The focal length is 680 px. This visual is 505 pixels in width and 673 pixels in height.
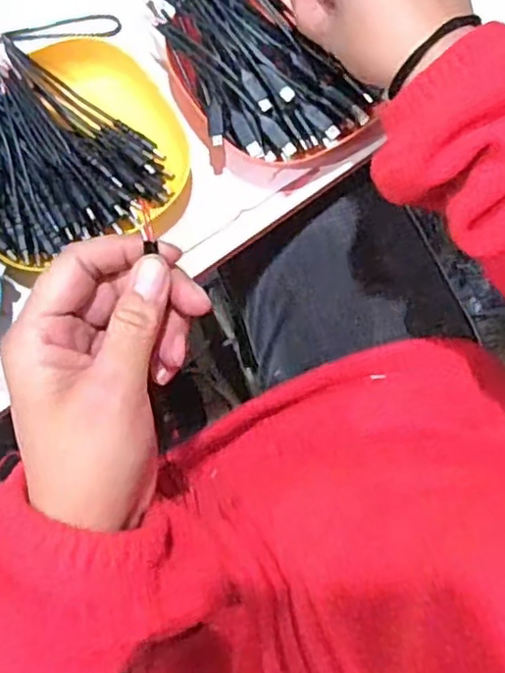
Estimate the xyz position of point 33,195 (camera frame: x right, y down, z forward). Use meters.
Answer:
(-0.127, -0.082, 0.382)

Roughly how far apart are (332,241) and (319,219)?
18 millimetres

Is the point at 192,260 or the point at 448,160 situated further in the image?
the point at 192,260

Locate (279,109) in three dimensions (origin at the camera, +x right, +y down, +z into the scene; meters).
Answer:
(0.017, -0.138, 0.402)

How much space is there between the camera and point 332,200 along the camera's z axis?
46.3 centimetres

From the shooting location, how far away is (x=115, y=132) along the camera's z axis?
41.4cm

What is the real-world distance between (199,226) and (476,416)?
21.9 cm

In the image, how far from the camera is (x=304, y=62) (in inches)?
16.10

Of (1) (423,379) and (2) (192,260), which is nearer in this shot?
(2) (192,260)

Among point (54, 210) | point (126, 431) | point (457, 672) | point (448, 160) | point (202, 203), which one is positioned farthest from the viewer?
point (202, 203)

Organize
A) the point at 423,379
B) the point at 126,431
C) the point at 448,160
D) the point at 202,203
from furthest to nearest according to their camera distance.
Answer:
1. the point at 423,379
2. the point at 202,203
3. the point at 448,160
4. the point at 126,431

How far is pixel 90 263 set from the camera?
280 mm

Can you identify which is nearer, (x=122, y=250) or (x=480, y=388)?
(x=122, y=250)

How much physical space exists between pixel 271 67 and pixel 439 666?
318mm

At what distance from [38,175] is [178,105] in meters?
0.105

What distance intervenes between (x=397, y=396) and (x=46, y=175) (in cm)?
26.3

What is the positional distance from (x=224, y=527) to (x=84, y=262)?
0.165 meters

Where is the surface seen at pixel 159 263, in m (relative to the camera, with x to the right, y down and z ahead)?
(-0.039, -0.031, 0.282)

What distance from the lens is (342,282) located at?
18.63 inches

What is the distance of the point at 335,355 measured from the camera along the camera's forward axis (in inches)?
19.02

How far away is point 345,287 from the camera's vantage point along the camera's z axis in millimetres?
473

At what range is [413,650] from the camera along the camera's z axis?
252mm

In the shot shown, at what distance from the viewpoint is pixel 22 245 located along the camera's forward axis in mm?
382
